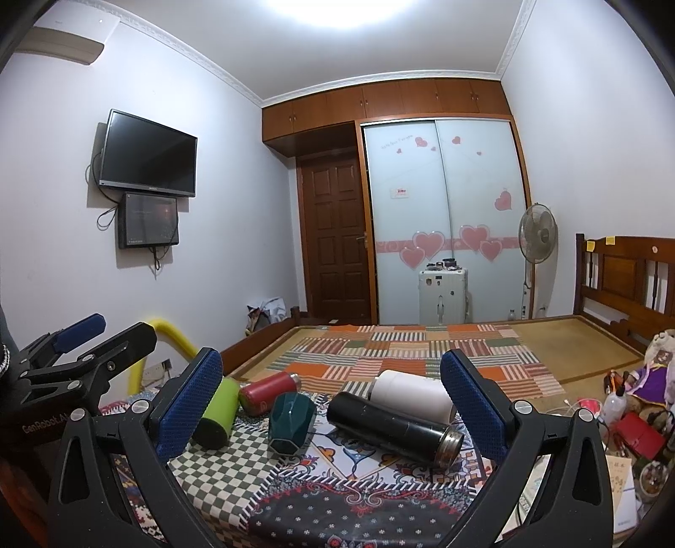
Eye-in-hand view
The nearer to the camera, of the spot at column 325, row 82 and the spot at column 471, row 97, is the spot at column 471, row 97.
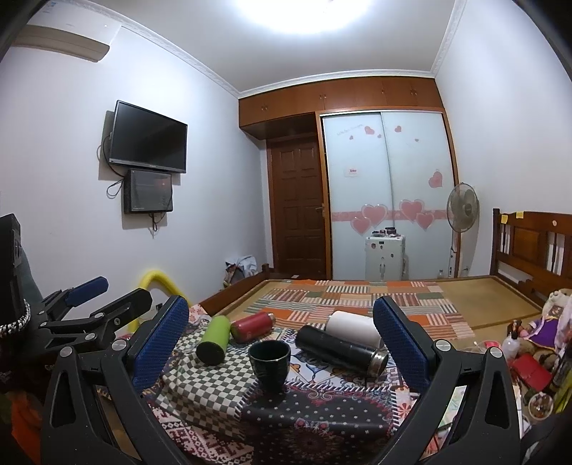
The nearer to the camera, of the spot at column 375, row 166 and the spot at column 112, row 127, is the spot at column 112, row 127.
